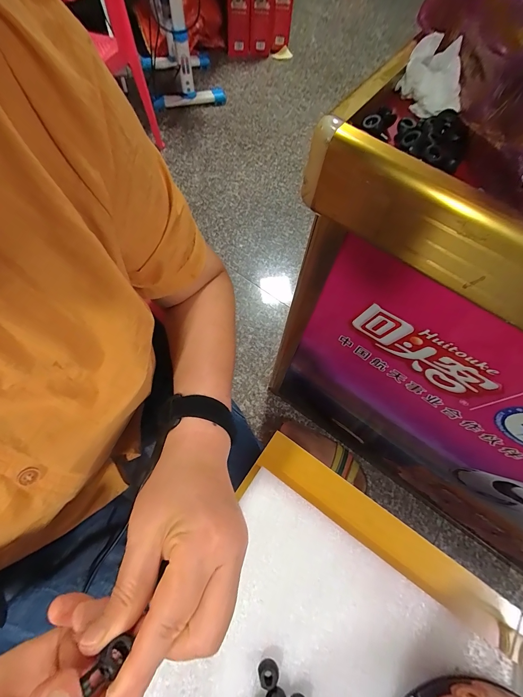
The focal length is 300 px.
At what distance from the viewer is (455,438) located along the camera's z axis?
16.97 inches

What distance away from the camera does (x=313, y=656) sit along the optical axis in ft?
0.835

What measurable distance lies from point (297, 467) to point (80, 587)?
0.245 metres

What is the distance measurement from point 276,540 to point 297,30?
1840 mm

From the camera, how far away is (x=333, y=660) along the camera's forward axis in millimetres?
255

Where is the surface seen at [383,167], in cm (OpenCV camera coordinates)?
(8.5, -12.6, 20.8)

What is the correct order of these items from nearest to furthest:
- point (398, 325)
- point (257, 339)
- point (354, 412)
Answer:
point (398, 325)
point (354, 412)
point (257, 339)

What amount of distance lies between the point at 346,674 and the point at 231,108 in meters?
1.514

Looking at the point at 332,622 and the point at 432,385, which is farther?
the point at 432,385

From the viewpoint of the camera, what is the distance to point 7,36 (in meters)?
0.135

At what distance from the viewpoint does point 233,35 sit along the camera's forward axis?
45.98 inches

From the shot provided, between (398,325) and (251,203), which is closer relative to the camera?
(398,325)

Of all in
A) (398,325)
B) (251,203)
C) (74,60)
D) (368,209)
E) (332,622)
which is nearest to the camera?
(74,60)

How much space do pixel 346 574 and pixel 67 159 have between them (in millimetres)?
381

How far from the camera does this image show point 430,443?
48.7 cm

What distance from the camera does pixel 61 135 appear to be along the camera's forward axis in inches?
6.16

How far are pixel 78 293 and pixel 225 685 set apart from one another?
1.076ft

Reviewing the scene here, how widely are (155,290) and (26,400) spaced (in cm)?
13.8

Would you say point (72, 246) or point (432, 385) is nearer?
point (72, 246)

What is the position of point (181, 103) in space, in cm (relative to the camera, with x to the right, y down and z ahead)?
(-30.5, -93.8, 114.2)

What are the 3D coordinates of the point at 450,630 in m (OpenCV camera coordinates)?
(0.169, 0.252, 0.267)

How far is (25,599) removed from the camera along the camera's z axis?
28.5 cm

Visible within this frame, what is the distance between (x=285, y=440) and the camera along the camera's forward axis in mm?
331
